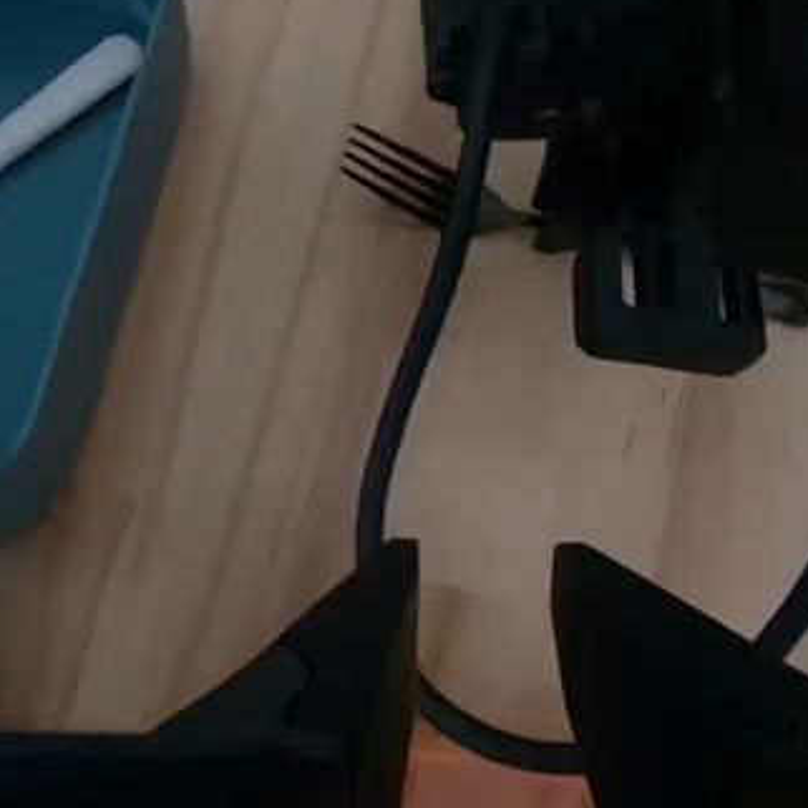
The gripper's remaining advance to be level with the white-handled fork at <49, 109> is 25.1 cm.
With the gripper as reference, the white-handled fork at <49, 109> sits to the left.
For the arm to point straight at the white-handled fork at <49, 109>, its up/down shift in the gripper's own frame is 7.2 cm up.
